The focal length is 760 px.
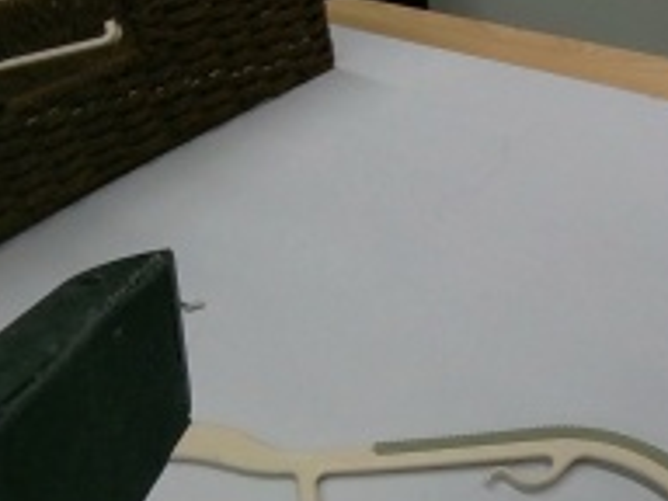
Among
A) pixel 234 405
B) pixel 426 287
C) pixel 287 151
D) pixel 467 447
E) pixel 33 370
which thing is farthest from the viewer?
pixel 287 151

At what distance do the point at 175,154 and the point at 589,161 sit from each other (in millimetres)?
264

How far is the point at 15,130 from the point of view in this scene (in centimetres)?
44.0

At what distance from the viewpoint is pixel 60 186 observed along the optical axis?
46.9 cm

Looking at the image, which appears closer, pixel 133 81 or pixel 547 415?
pixel 547 415

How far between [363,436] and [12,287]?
22.9 centimetres

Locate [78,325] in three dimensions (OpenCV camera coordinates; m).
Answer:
(-0.024, 0.007, 0.078)

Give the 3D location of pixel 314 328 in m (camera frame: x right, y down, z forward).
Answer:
(-0.007, 0.035, 0.349)

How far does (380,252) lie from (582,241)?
0.101 meters

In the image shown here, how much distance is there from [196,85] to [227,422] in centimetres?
26.0

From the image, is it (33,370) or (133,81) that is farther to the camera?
(133,81)

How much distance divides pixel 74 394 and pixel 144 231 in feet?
1.245

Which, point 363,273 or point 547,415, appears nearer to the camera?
point 547,415

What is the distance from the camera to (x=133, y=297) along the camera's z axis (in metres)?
0.085

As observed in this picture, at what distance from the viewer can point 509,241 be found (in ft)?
1.205

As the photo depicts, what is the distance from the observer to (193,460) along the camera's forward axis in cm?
30.4

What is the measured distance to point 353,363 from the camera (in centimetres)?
32.6

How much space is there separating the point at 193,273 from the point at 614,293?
0.692 ft

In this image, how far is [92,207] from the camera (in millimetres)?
477

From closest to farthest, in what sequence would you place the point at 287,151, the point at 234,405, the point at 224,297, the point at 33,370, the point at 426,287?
the point at 33,370, the point at 234,405, the point at 426,287, the point at 224,297, the point at 287,151

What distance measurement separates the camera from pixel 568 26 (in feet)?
5.215

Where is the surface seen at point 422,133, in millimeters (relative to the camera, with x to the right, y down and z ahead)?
(57, -73, 470)

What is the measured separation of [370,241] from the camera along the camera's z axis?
1.287 feet
